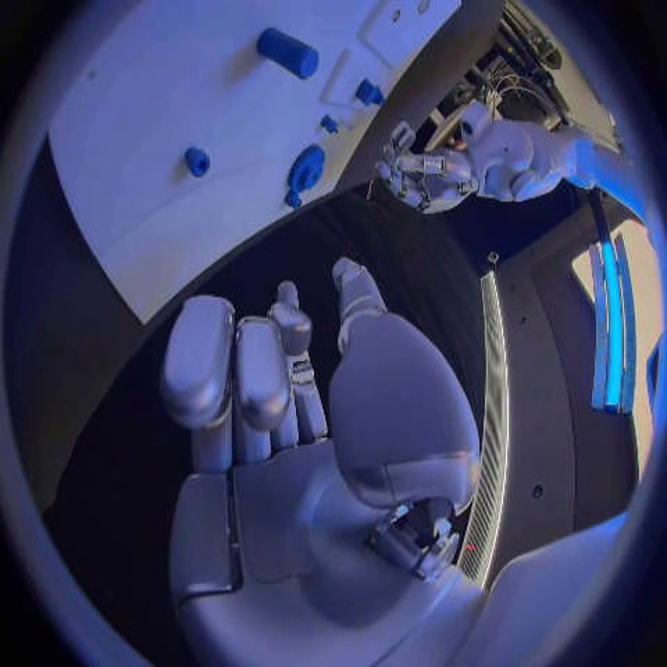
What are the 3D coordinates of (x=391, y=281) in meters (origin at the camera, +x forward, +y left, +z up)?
(1.022, -0.350, 0.236)

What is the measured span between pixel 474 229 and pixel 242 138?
119.96 inches

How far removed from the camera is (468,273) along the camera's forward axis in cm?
205.3

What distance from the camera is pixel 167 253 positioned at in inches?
5.03

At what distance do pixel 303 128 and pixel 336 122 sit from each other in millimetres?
66

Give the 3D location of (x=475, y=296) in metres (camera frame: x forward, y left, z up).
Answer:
(2.000, -1.906, 0.383)

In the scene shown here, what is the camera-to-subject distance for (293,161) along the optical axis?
0.193 m

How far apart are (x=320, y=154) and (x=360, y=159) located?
20.4 cm

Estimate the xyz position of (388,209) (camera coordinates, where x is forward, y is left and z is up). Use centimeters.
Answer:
(121.9, -42.7, 72.3)

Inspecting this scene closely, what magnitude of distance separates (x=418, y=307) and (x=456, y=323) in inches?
24.41

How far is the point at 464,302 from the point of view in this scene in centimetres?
167.5

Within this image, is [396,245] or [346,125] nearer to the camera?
[346,125]

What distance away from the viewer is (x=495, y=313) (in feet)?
6.321

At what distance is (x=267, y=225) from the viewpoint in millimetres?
259

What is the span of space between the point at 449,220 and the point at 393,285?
197.7cm

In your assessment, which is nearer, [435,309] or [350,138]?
[350,138]

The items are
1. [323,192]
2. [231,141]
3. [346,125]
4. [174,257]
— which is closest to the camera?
[231,141]

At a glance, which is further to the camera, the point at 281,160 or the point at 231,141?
the point at 281,160

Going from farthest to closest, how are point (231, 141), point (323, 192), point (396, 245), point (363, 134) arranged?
point (396, 245)
point (323, 192)
point (363, 134)
point (231, 141)

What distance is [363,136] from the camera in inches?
10.62

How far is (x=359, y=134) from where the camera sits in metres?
0.251

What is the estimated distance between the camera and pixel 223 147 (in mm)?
105

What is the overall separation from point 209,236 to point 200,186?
0.060 m
